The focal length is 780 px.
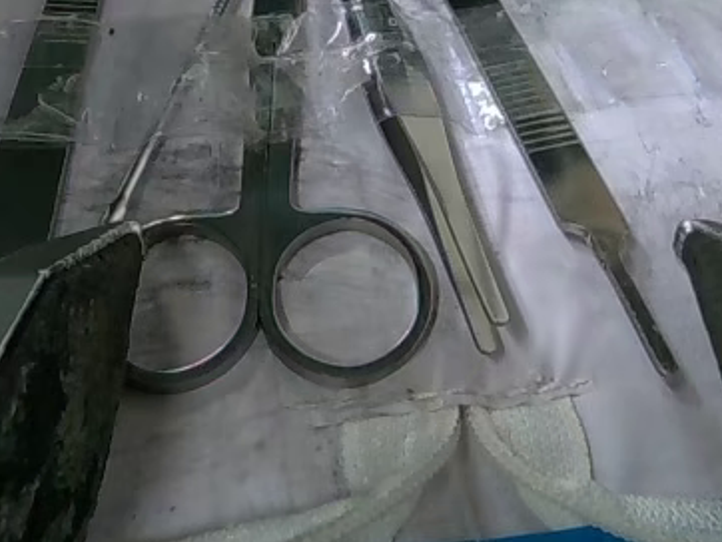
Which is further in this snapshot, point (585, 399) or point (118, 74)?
point (118, 74)

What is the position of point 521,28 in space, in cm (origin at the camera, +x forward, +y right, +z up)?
(13.9, 2.9, 4.4)

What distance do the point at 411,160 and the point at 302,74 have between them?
26 mm

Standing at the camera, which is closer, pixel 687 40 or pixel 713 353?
pixel 713 353

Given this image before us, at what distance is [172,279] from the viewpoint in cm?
10.5

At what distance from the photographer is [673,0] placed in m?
0.144

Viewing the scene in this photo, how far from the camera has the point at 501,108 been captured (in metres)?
0.126

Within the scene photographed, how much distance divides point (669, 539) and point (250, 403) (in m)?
0.049

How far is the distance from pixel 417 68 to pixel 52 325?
81 mm

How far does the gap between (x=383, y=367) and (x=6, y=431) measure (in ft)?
0.156

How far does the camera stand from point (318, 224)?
0.111m

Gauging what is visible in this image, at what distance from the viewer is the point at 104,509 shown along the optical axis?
8.7cm

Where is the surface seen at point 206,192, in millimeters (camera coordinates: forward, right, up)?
(114, -23, 12)

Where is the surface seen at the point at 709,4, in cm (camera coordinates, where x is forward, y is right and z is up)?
(14.3, 6.5, 5.0)

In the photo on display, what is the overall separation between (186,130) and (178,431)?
4.9 cm

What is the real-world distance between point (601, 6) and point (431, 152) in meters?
0.053

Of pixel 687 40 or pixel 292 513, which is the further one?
pixel 687 40

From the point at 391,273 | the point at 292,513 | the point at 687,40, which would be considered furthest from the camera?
the point at 687,40

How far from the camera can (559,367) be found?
0.100 m

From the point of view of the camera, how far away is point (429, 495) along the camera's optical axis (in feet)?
0.296

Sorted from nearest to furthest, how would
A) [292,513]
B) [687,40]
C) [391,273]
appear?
[292,513], [391,273], [687,40]

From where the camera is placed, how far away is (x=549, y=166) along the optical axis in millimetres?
119

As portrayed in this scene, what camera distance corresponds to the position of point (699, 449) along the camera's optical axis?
9.4 cm
